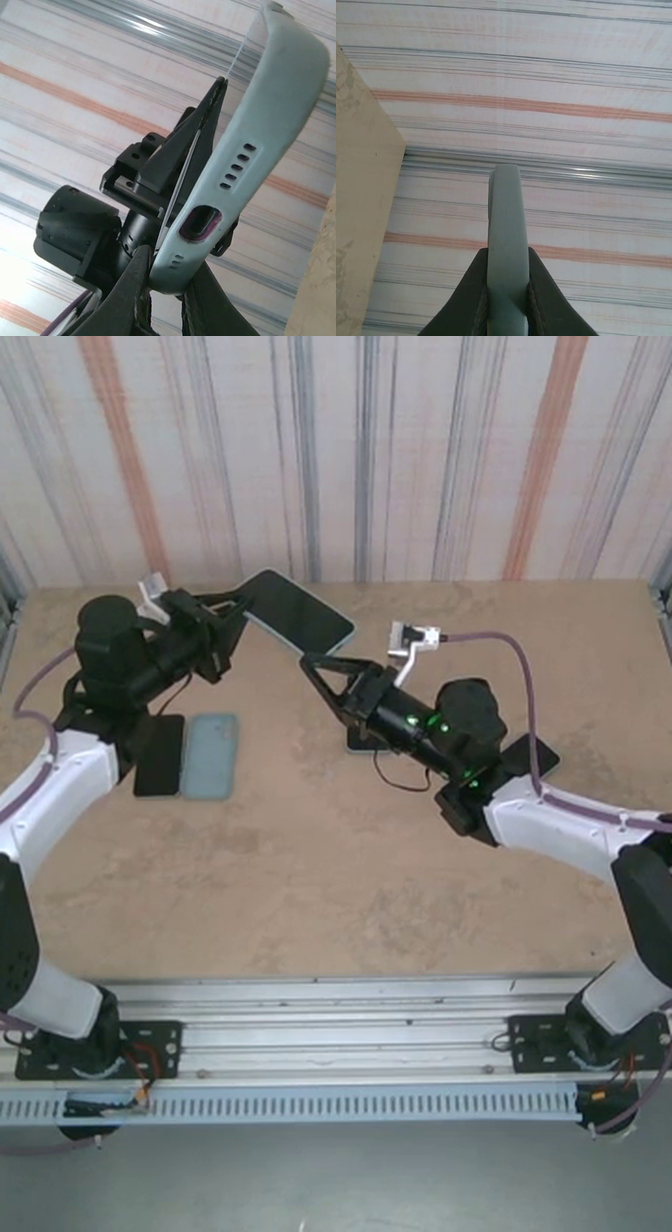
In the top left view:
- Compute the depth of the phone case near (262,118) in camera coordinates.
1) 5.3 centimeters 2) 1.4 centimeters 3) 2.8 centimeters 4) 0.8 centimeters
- 1) 5.3 centimeters
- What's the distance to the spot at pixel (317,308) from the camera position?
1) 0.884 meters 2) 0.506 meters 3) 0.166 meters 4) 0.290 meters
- 2) 0.506 meters
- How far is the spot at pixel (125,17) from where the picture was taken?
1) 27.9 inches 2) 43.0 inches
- 1) 27.9 inches
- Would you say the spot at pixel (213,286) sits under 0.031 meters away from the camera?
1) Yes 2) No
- 2) No
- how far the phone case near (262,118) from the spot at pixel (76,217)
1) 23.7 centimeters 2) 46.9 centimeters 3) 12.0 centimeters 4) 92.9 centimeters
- 1) 23.7 centimeters
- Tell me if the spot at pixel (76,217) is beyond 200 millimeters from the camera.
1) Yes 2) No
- 1) Yes
